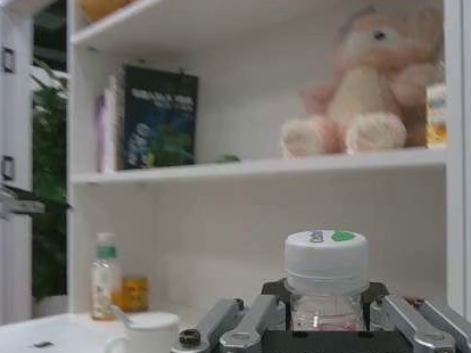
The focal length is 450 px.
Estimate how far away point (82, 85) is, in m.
1.13
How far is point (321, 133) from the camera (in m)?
0.66
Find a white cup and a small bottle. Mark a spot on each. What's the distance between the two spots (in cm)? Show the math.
White cup: pixel (145, 346), depth ≈ 67.7 cm
Small bottle: pixel (105, 269), depth ≈ 104.8 cm
Offset across the image ≈ 23.0 cm
Depth offset = 104.8 - 67.7 = 37.1 cm
Distance = sqrt(offset across the image^2 + depth offset^2) = sqrt(23.0^2 + 37.1^2) = 43.7 cm
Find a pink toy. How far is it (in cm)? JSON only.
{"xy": [363, 100], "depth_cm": 68.8}
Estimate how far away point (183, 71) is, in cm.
120.4
